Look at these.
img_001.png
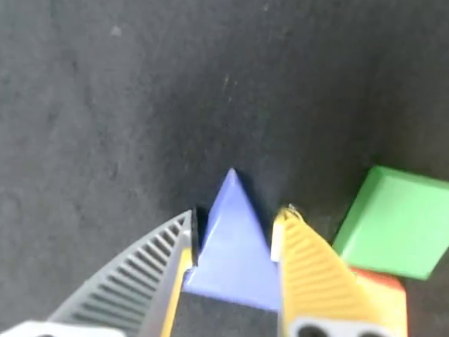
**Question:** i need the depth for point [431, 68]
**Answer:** 9.9 cm.

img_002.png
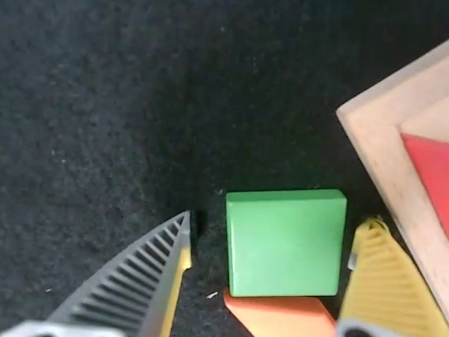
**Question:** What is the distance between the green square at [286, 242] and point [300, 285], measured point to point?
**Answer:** 1.7 cm.

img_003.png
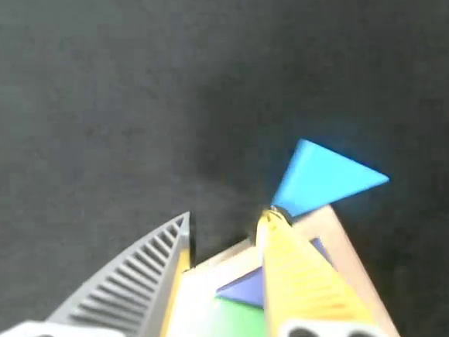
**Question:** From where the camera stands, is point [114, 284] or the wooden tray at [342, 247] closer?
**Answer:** Point [114, 284].

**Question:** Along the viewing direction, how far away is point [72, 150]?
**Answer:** 13.2 cm.

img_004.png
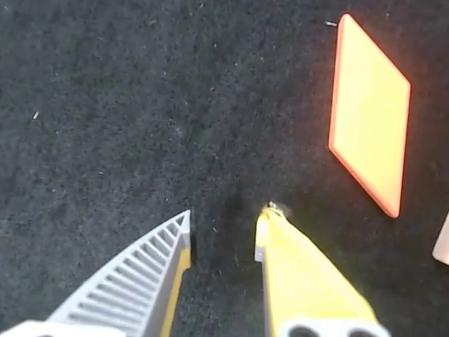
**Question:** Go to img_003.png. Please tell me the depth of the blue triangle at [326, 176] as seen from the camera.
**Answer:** 13.4 cm.

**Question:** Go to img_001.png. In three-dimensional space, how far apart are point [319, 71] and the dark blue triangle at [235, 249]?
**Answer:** 6.2 cm.

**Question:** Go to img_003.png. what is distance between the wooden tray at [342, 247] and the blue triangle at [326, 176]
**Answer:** 2.9 cm.

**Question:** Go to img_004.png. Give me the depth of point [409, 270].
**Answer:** 13.4 cm.

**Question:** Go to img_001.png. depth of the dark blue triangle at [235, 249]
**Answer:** 11.9 cm.

